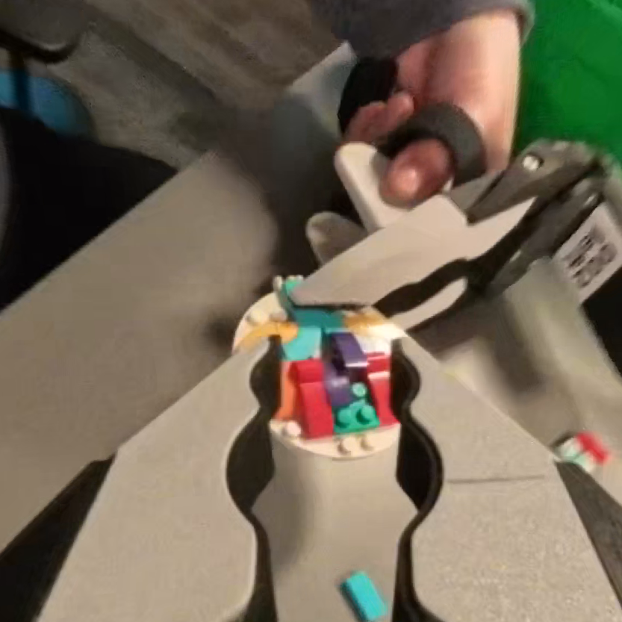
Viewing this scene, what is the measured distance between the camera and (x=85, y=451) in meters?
0.20

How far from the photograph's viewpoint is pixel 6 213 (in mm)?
318

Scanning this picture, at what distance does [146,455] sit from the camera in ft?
0.31

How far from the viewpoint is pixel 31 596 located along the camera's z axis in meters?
0.07

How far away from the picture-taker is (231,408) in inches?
4.18
